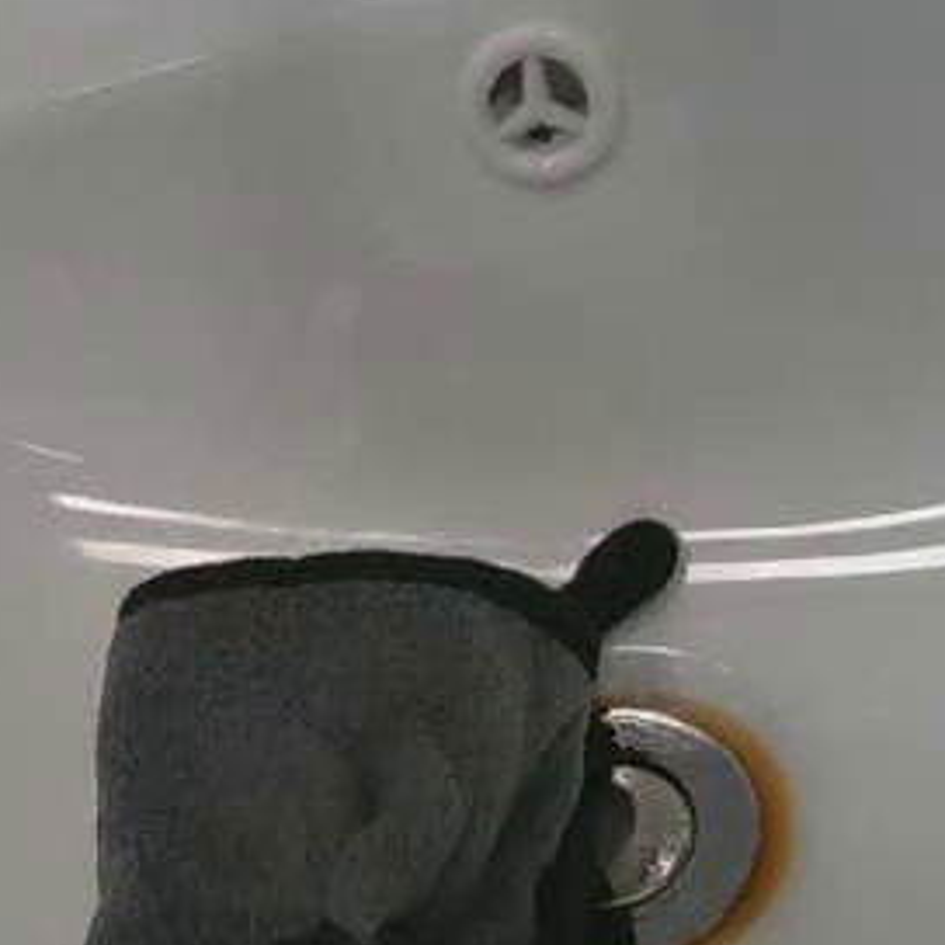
Does the chrome drain at (689, 845) measure wider than 2in across? (Y/N)
N.
